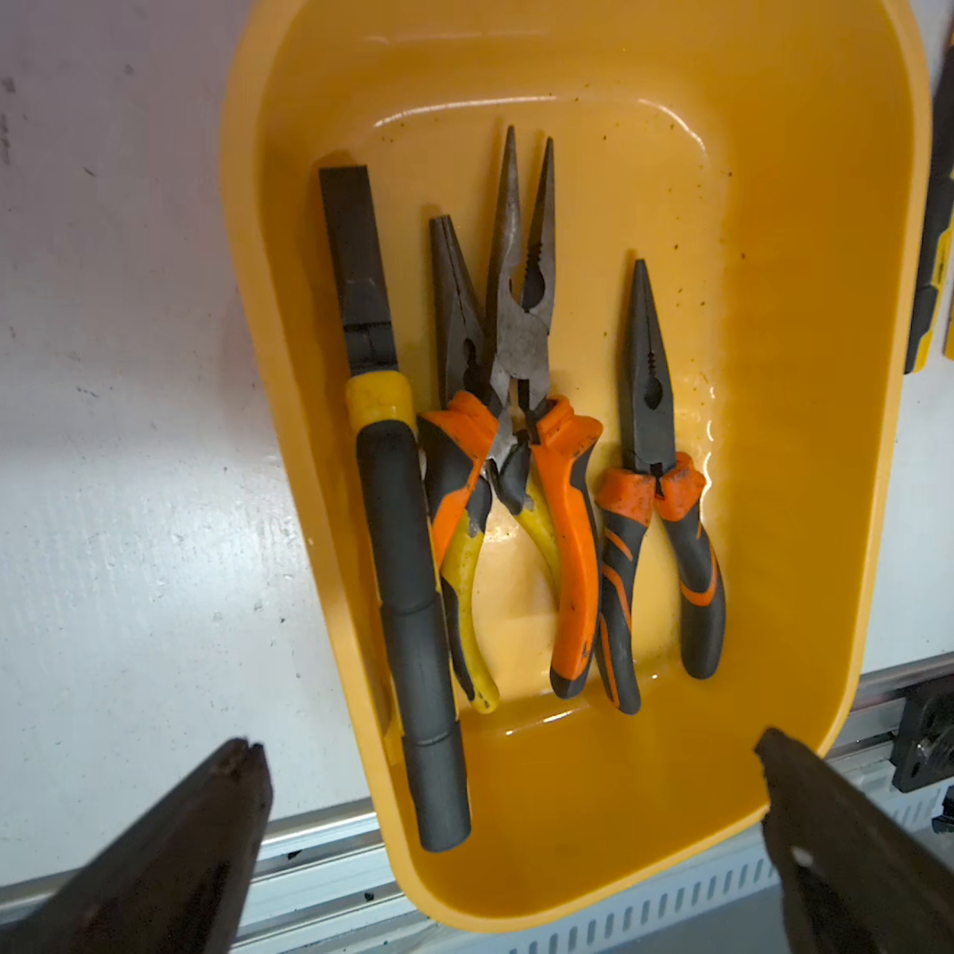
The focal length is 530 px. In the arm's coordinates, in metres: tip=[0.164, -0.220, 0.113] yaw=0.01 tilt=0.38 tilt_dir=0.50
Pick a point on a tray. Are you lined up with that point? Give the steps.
Tray: at (815, 412)
Where the gripper would land: (438, 607)
Offset right in the picture ~ 0.128 m
Offset up in the picture ~ 0.042 m
Picture right, in the arm's axes = (cos(yaw), sin(yaw)) = (cos(0.01), sin(0.01)) = (1.000, 0.010)
Picture up, in the arm's axes = (-sin(yaw), cos(yaw)) = (-0.010, 1.000)
Move = offset right * picture right + offset up * picture up = 0.128 * (1.000, 0.010) + 0.042 * (-0.010, 1.000) = (0.128, 0.043) m
Goal = tip + move = (0.164, -0.220) + (0.128, 0.043) = (0.292, -0.177) m
Distance to move = sqrt(0.128**2 + 0.043**2) = 0.135 m
Lined up (within 0.02 m)? 0.135 >= 0.02, so no
